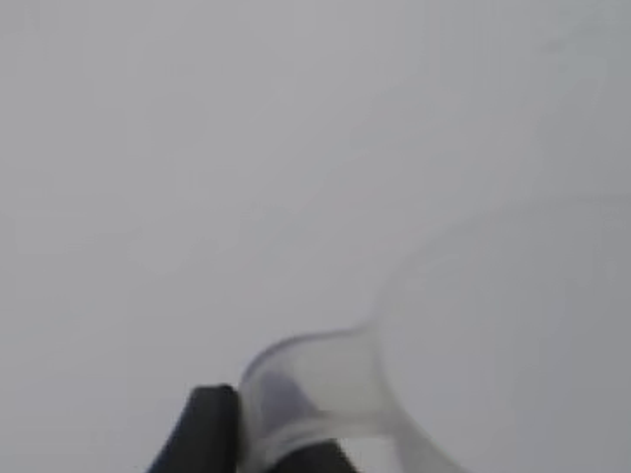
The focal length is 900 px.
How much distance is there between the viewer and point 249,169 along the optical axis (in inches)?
13.69

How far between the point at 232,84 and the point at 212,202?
0.160 ft

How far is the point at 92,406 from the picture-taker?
34.3 centimetres

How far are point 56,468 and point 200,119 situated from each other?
0.148 metres

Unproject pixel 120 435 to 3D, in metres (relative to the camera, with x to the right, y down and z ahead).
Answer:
(-0.074, 0.076, 0.338)

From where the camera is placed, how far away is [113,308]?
34.9 cm

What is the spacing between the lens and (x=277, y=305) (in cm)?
33.2

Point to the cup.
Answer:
[586, 430]

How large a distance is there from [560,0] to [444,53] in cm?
4.5

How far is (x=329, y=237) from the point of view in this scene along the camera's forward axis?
0.333 m

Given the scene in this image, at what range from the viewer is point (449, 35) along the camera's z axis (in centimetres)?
34.2

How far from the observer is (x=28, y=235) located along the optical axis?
0.365 meters

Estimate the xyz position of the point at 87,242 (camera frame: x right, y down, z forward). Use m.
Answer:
(-0.092, 0.002, 0.357)

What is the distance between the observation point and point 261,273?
1.106ft

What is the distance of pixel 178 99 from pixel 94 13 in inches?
2.30
